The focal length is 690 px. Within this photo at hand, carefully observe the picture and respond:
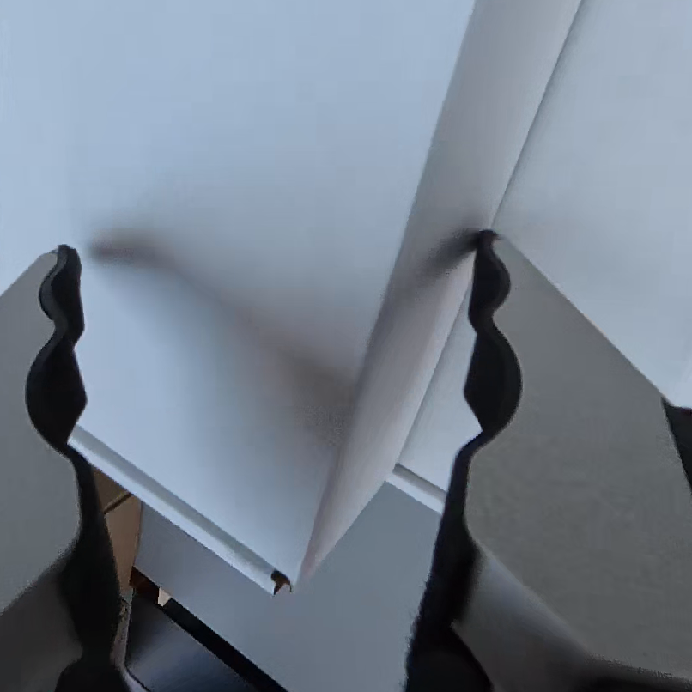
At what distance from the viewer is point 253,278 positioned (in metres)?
0.128

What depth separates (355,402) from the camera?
12.9 centimetres

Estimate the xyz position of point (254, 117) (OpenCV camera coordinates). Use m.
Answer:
(-0.016, -0.040, 0.116)

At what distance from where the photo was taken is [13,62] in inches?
5.46

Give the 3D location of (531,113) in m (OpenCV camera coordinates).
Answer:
(0.037, -0.049, 0.143)

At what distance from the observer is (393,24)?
10.0 centimetres

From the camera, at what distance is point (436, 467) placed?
0.195 m

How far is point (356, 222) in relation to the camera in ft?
0.375

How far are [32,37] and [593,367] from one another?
124 mm

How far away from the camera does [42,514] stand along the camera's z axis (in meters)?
0.074

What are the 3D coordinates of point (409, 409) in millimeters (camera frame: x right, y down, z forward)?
(15, 15, 178)

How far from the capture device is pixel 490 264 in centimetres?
12.2

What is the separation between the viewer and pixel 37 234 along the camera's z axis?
15.5 centimetres
